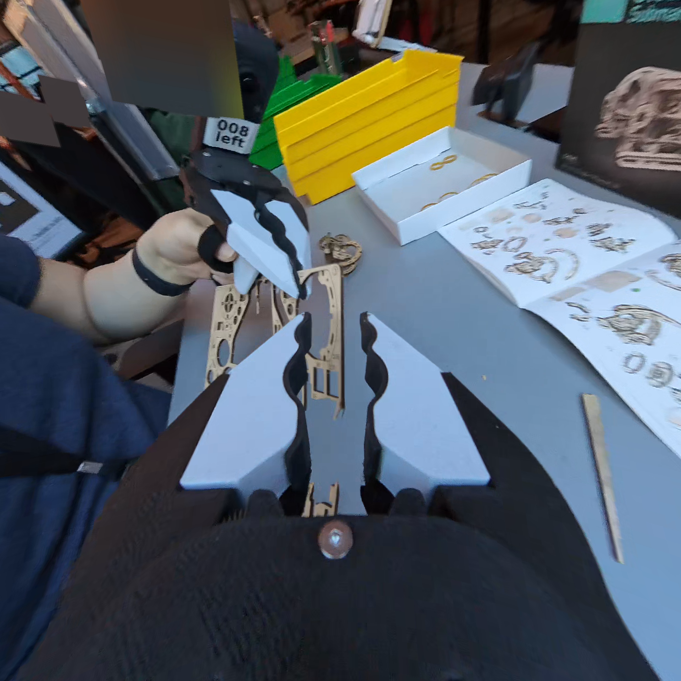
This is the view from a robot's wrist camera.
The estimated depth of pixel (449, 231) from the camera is 13.8 inches.
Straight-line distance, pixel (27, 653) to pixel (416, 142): 27.0 inches.
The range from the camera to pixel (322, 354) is 6.8 inches.
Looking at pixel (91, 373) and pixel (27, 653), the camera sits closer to pixel (27, 653).
